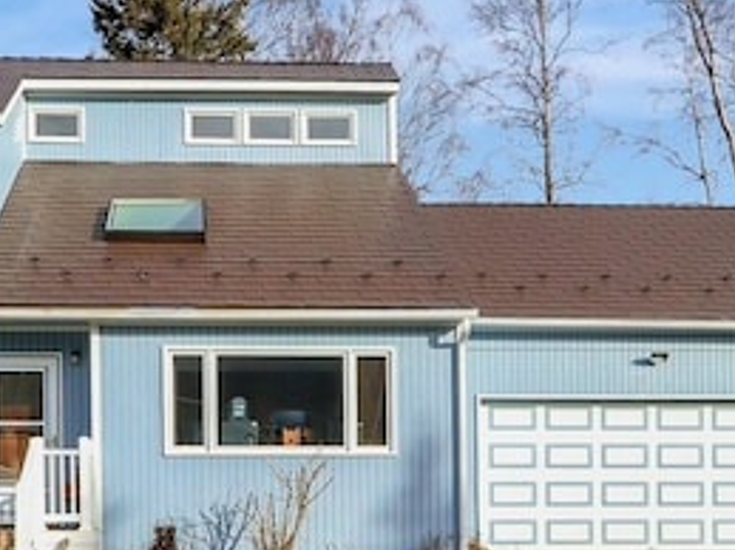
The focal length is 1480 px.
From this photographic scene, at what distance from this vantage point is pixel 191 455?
1550 cm

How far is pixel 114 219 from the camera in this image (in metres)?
17.2

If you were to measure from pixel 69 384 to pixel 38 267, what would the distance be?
52.5 inches

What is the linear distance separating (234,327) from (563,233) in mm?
5912

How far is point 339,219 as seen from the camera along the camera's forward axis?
17.9 m

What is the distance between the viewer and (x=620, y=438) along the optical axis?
17722mm

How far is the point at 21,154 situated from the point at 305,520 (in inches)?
267

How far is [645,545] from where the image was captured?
17.7m

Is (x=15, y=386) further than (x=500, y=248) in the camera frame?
No

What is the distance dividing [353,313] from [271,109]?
523 centimetres

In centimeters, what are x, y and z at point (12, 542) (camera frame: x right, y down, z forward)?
(-349, 264, 1432)

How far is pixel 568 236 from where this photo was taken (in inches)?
780

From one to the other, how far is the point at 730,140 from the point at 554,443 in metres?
16.3

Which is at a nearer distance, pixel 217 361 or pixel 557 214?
pixel 217 361

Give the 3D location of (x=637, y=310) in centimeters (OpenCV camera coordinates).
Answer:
(317, 42, 1767)

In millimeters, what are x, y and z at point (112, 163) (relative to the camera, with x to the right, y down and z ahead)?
(-3419, -1501, 19556)

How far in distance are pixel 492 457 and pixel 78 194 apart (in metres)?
6.06

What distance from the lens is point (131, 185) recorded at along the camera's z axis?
18.7 meters

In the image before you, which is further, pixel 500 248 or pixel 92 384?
pixel 500 248

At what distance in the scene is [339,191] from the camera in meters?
18.9

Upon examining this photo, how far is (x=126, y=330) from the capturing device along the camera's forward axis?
15574mm
